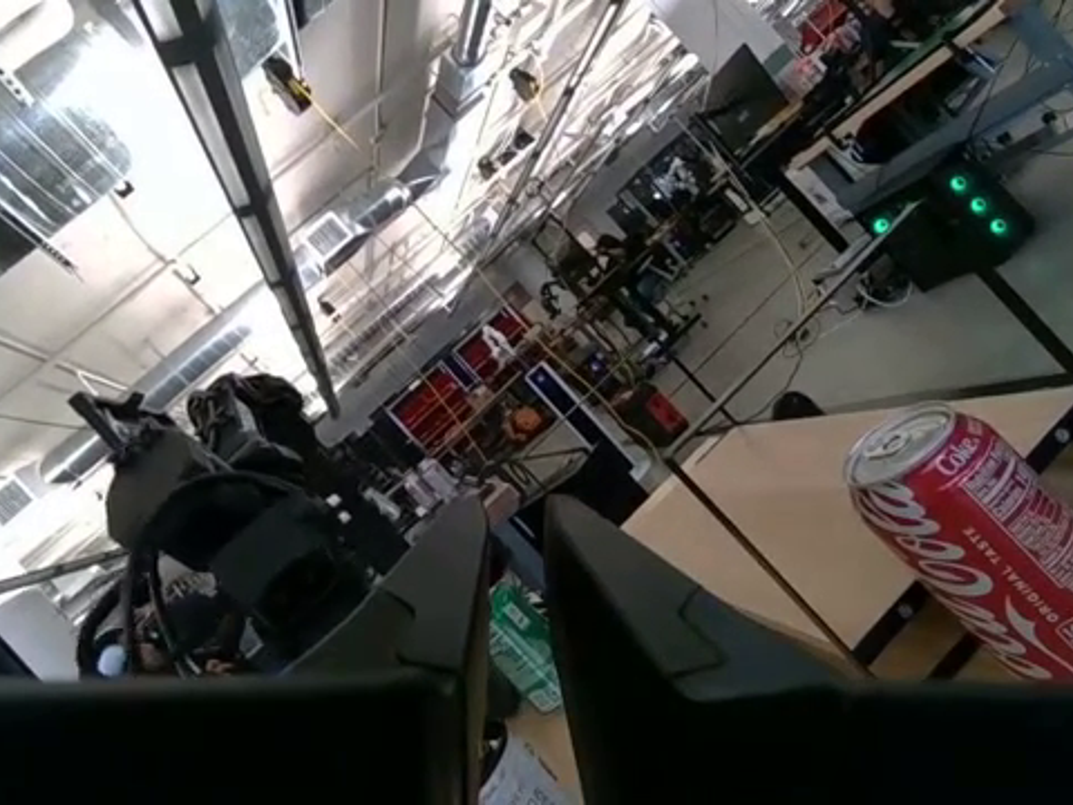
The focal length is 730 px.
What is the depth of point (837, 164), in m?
3.427
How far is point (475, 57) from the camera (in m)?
4.289
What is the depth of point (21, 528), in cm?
414.2
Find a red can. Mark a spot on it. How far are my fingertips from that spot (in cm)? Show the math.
Where the fingertips would meet: at (523, 524), depth: about 10.9 cm
Red can: at (1002, 551), depth: about 29.2 cm
Ahead = object depth - fingertip depth = 29.2 - 10.9 = 18.3 cm
Right of the fingertips: about 21.3 cm
Down from the fingertips: about 4.3 cm
Distance = sqrt(ahead^2 + right^2 + down^2) = sqrt(18.3^2 + 21.3^2 + 4.3^2) = 28.4 cm
